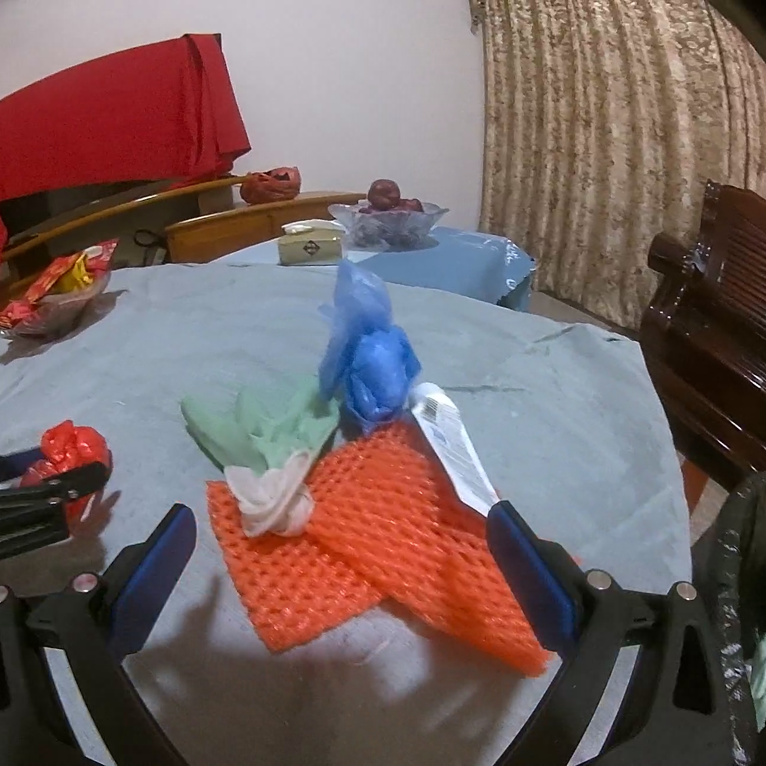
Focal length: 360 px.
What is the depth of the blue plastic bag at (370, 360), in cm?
22.3
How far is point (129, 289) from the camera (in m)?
0.646
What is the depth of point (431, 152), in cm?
180.6
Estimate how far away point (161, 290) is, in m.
0.599
